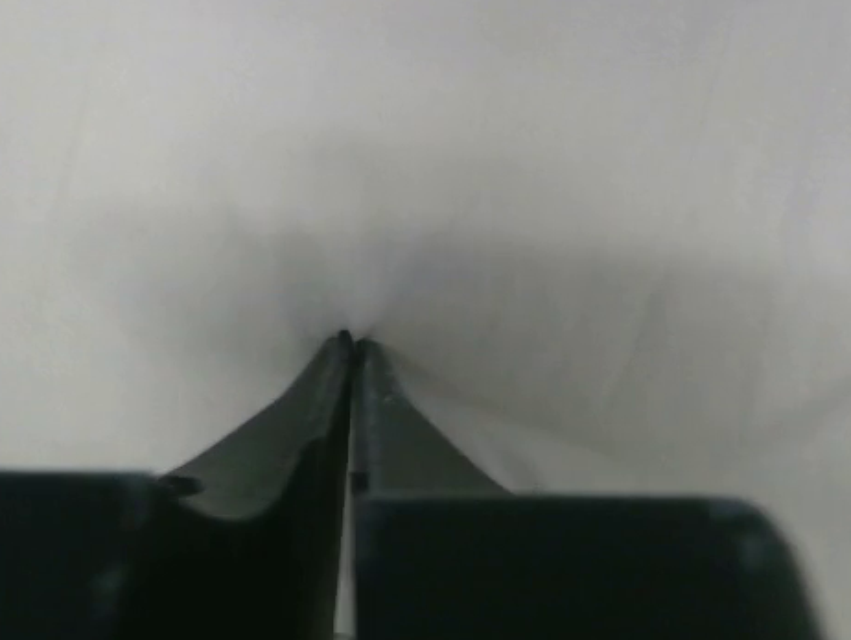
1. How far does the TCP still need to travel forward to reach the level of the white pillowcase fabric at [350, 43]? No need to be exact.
2 inches
